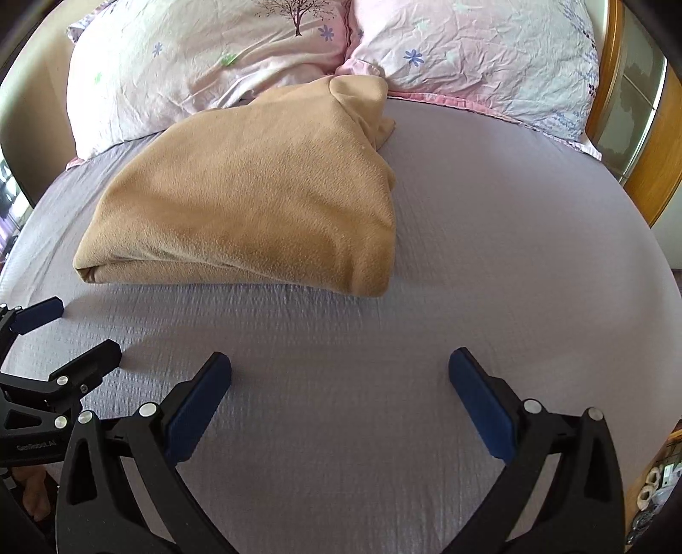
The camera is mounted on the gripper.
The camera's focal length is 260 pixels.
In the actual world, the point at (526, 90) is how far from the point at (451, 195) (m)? 0.288
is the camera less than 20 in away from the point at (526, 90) Yes
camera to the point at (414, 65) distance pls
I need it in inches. 9.9
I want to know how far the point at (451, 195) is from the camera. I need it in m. 0.178
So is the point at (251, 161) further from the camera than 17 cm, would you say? No
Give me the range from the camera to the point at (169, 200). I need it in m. 0.123
